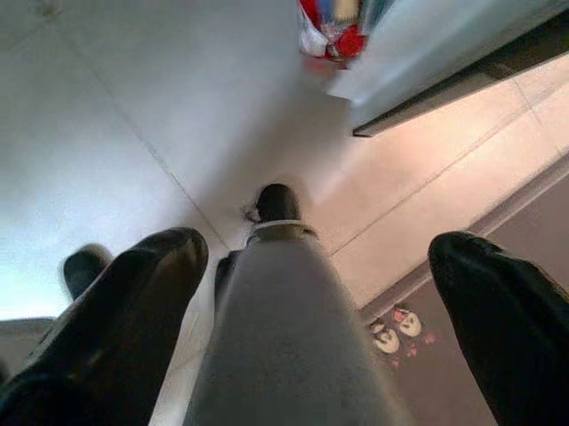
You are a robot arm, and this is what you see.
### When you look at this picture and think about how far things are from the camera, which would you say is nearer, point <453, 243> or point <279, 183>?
Point <453, 243>

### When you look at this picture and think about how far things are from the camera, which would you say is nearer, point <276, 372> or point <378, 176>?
Point <276, 372>

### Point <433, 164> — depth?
618 mm

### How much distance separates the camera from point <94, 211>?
574 mm

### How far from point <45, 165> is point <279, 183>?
367 mm

